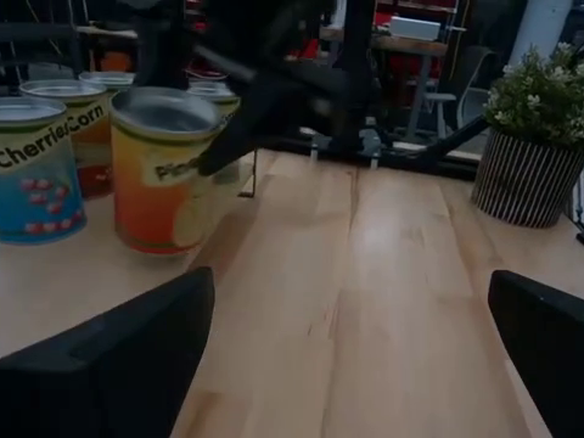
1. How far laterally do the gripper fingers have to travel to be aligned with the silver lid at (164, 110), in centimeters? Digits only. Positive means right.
-12.1
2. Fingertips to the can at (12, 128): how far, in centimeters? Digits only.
28.8
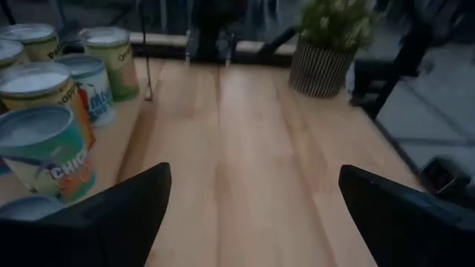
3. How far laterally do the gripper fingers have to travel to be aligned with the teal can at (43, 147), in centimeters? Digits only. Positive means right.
-17.8
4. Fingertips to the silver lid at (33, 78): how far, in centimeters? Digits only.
26.9
